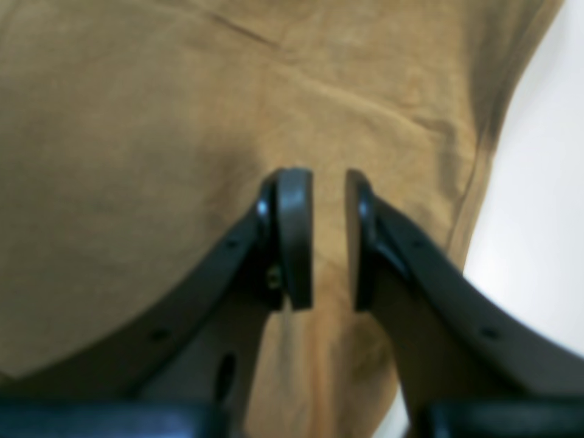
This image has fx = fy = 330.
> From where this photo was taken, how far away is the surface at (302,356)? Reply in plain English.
Looks like 16.1 cm.
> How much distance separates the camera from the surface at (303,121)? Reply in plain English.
It's about 16.8 cm away.
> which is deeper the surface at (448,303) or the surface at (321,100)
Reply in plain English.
Farther: the surface at (321,100)
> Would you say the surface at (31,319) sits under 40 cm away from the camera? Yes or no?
yes
